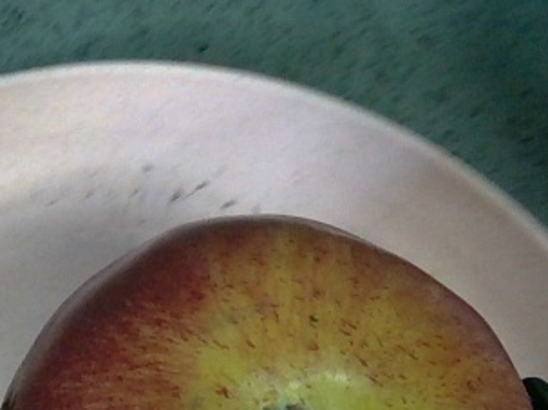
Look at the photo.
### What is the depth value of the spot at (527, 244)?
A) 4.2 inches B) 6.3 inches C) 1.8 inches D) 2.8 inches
B

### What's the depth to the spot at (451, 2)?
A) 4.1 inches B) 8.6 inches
B

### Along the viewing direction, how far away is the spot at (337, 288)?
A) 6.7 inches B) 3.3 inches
B

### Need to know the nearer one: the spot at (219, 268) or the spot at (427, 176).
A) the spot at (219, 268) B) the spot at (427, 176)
A

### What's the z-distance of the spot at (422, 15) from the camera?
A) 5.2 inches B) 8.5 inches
B

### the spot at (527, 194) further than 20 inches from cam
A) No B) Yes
A

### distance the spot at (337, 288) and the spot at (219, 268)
0.5 inches.

